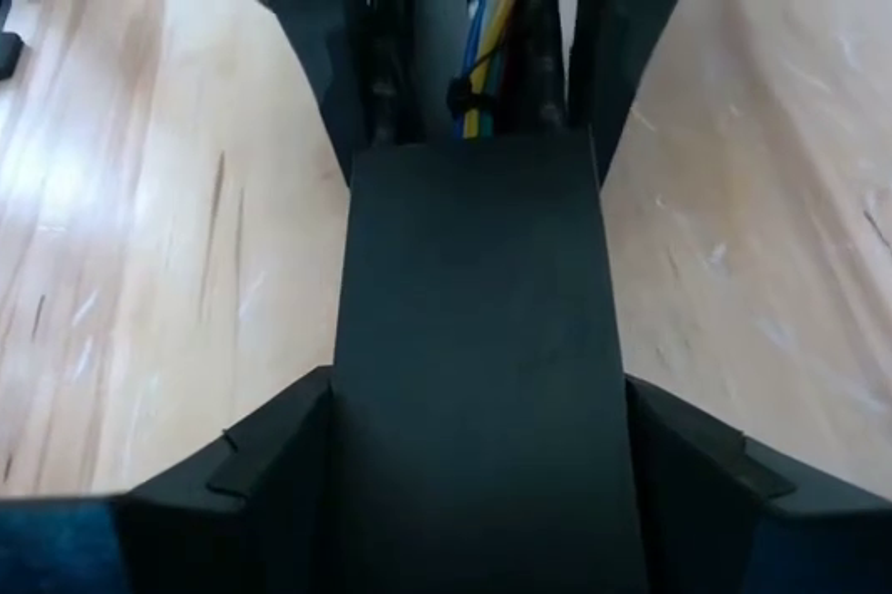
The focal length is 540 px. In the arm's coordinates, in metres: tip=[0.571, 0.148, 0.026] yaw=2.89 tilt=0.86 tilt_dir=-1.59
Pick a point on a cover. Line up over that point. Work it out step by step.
Cover: at (340, 385)
Where the gripper would land: (477, 390)
Error right in the picture ≈ -0.018 m
Error up in the picture ≈ -0.005 m
Picture right, in the arm's axes = (cos(yaw), sin(yaw)) = (cos(2.89), sin(2.89)) = (-0.969, 0.249)
Picture up, in the arm's axes = (-sin(yaw), cos(yaw)) = (-0.249, -0.969)
Move = error right × picture right + error up × picture up = -0.018 × (-0.969, 0.249) + (-0.005) × (-0.249, -0.969) = (0.019, 0.000) m
New position = tip + move = (0.571, 0.148) + (0.019, 0.000) = (0.590, 0.148) m
Distance to move = √(0.019² + 0.000²) = 0.019 m
Already lined up (within 0.02 m)? 0.019 < 0.02, so yes
